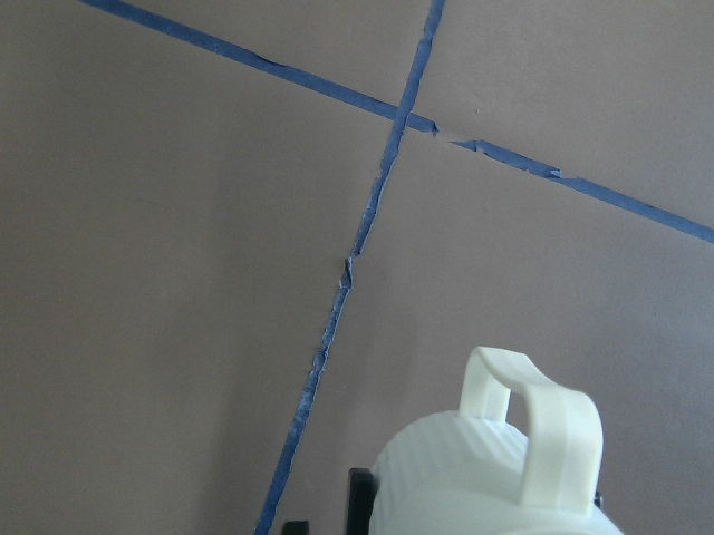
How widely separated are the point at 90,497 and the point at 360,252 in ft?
0.791

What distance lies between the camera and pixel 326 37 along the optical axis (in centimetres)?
35.8

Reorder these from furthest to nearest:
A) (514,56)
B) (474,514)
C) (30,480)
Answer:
(514,56), (30,480), (474,514)

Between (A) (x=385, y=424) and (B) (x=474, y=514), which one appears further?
(A) (x=385, y=424)

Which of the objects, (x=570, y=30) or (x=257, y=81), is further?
(x=570, y=30)

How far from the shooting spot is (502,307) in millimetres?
378

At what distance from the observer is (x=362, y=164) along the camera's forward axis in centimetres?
36.2

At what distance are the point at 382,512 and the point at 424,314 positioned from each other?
0.206m

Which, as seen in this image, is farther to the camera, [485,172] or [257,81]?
[485,172]

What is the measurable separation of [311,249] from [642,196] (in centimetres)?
25.3

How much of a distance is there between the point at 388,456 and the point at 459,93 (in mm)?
270

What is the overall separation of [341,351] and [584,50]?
11.21 inches

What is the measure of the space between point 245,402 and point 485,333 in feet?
0.578

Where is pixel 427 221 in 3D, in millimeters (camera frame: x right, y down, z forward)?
(50, -35, 369)

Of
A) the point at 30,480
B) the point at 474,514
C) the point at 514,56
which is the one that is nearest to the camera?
the point at 474,514

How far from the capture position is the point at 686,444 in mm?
401

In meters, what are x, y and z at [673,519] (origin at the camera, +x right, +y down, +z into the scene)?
(0.245, 0.194, 0.400)

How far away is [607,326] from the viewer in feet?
1.280

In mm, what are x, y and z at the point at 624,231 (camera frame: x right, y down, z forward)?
(201, -30, 391)

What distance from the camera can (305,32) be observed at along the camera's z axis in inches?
14.00

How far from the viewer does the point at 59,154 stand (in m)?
0.334

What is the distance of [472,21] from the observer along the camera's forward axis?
37.2cm

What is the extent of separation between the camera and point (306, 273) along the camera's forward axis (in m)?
0.358
